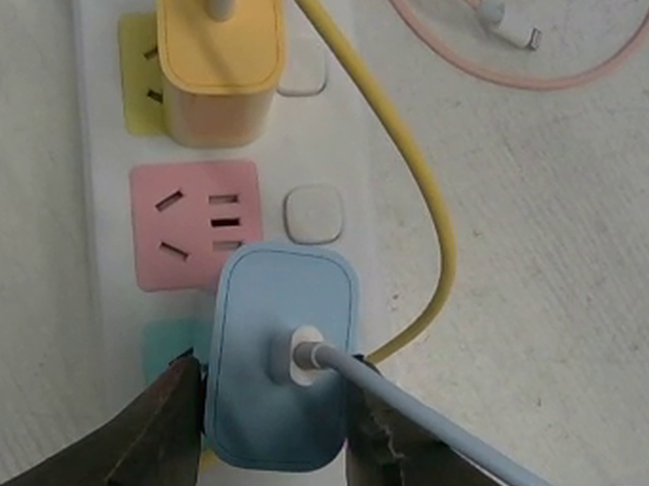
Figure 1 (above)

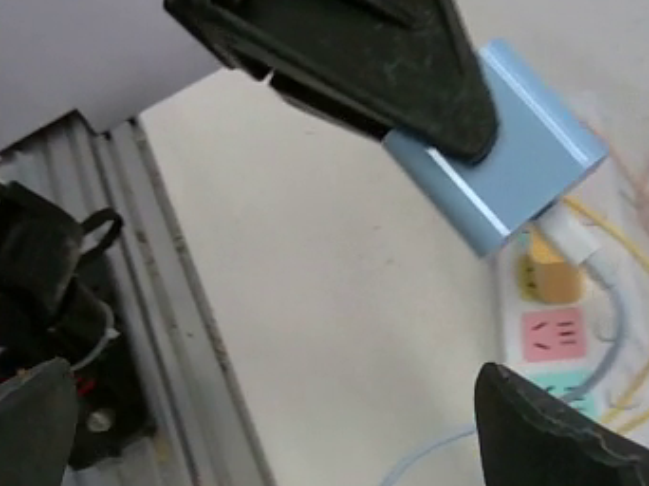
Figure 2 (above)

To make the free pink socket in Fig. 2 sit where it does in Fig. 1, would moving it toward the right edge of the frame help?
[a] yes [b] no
b
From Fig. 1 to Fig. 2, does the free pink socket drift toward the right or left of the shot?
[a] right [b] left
a
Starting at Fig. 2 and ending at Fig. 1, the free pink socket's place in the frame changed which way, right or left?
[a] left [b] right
a
